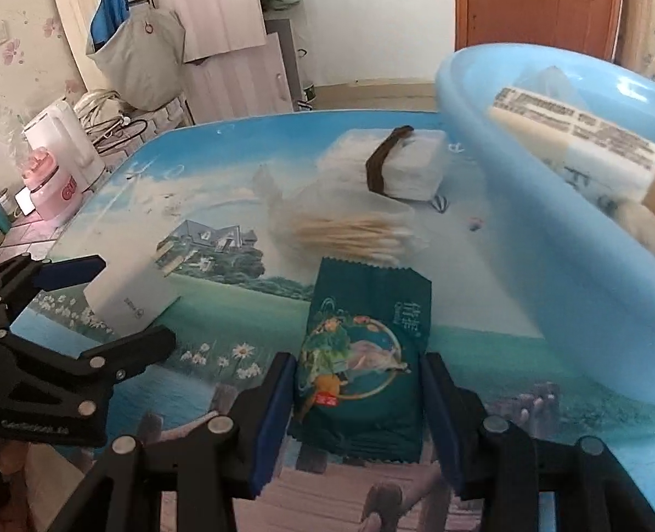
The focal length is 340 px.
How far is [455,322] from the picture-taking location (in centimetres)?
15.0

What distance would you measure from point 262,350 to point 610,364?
0.498 ft

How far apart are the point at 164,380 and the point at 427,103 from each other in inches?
68.80

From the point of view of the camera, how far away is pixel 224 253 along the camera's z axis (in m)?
0.207

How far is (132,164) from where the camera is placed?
0.341 m

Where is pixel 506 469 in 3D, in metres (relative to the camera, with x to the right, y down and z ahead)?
(0.038, 0.045, 0.056)

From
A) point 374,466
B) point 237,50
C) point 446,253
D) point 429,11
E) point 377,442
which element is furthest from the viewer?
point 429,11

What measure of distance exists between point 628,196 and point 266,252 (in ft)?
0.604

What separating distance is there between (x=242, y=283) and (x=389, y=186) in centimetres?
10.3

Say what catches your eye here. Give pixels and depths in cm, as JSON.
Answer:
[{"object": "blue basin", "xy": [553, 286], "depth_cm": 10.1}, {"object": "green packet", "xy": [362, 357], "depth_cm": 10.5}]

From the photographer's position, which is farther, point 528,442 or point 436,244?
point 436,244

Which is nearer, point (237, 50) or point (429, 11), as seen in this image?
point (237, 50)

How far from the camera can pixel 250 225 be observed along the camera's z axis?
22.1 centimetres

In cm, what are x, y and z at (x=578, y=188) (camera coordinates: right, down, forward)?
(8.7, -2.8, 9.1)

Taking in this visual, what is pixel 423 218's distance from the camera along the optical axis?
0.199 m

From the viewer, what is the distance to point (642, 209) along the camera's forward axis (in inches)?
2.79

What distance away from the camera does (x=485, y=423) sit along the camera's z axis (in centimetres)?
7.2

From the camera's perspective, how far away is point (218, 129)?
346mm
